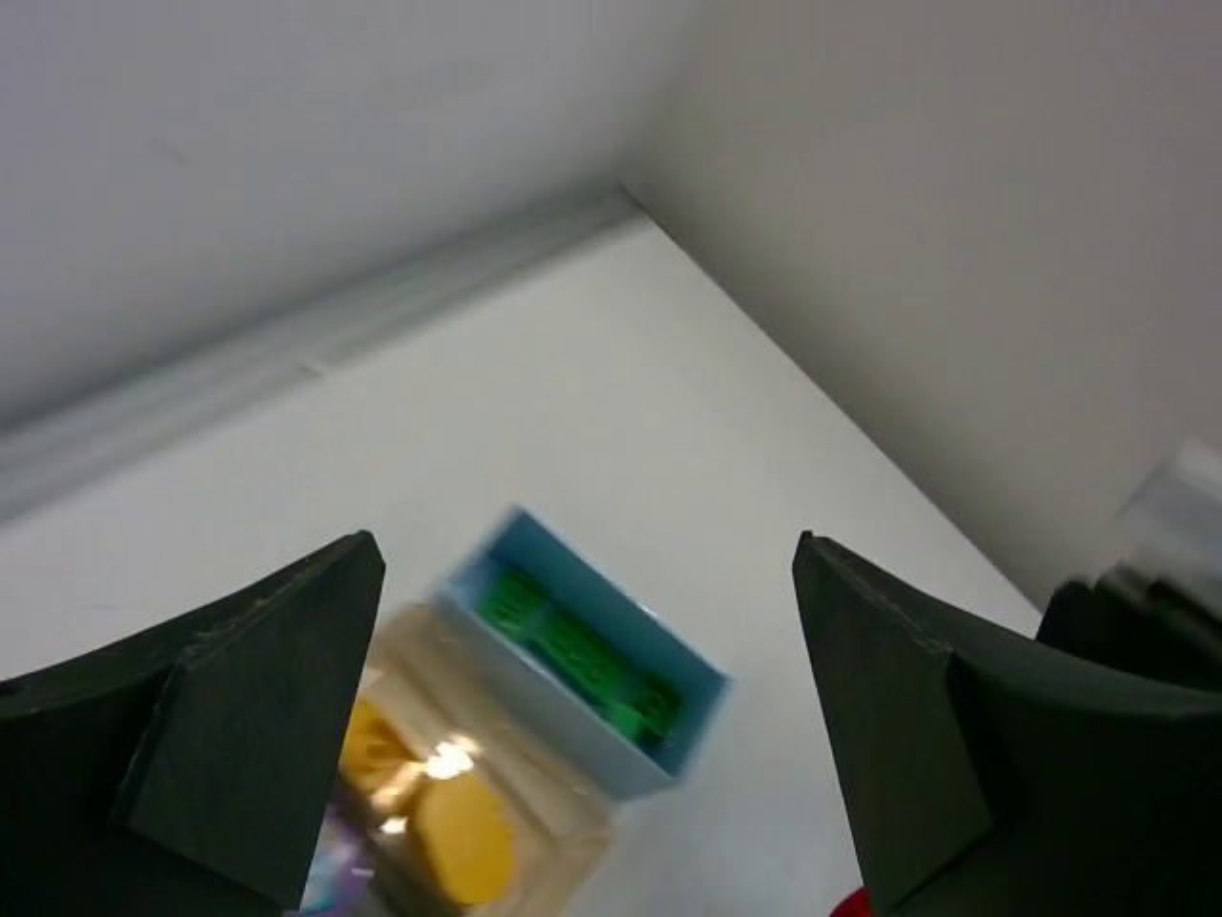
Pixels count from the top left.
**What would a ruler say the light blue bin is, lengthwise? Give it in centimeters. Leave out the unit.**
17.9

**In this image, is the light blue bin narrower than 5 centimeters? Answer yes or no.**
No

**what depth is the light blue bin at
Give it in centimeters. Leave out the unit.**
40.9

